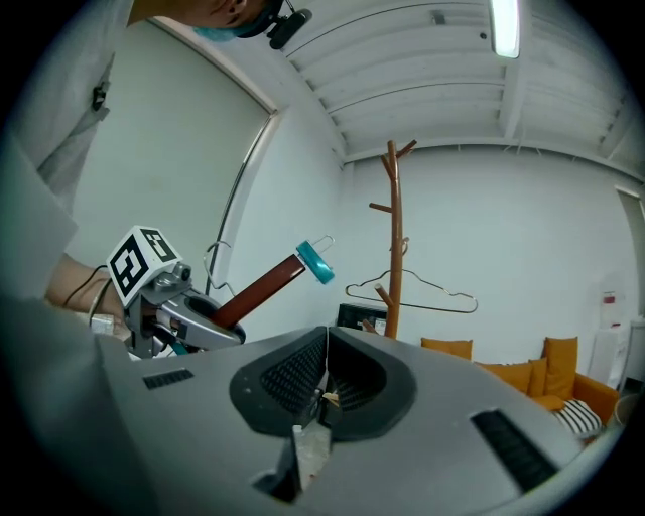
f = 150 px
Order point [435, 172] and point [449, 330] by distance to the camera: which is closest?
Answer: point [449, 330]
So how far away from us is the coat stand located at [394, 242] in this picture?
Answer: about 16.2 inches
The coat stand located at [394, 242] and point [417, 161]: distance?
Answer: about 65.9 inches
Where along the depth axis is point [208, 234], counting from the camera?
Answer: about 32.3 inches
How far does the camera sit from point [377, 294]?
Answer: about 53.7 inches
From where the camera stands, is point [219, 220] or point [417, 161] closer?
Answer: point [219, 220]
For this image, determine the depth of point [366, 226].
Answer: about 62.5 inches
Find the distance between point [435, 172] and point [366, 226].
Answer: about 38.1 inches
